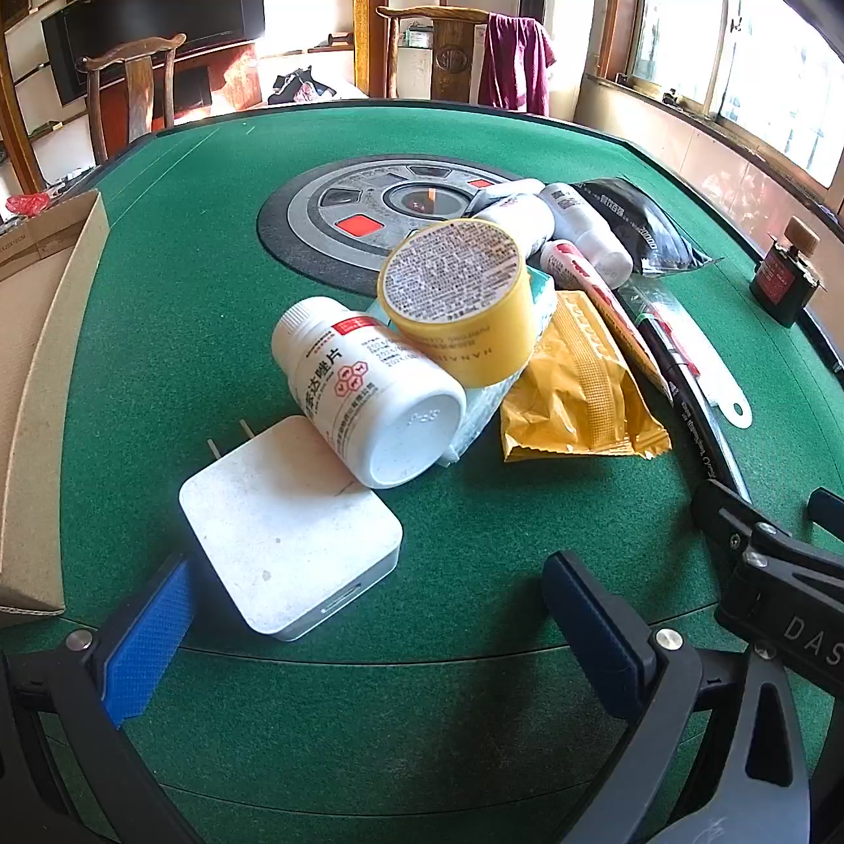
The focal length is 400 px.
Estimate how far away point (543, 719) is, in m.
0.087
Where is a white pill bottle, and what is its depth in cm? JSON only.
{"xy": [369, 391], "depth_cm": 9.0}
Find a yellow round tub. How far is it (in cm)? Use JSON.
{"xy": [464, 298], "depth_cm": 9.4}
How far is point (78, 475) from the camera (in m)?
0.129
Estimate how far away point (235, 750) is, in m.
0.083
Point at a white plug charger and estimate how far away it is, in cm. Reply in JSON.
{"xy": [287, 525], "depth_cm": 9.6}
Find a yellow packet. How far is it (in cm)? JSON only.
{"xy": [576, 383], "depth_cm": 12.1}
